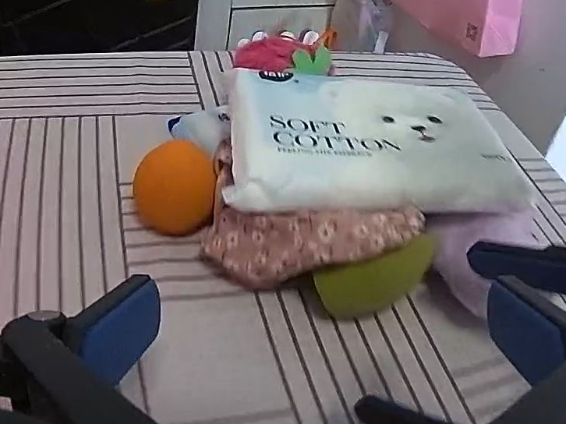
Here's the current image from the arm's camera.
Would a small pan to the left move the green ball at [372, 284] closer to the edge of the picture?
yes
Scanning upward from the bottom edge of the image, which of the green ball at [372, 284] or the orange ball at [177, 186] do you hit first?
the green ball
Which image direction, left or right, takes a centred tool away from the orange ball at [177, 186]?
right
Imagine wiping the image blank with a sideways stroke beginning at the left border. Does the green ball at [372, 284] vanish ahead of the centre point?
no
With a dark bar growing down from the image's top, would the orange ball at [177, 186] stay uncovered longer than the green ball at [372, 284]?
no
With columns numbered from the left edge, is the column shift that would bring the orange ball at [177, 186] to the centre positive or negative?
positive
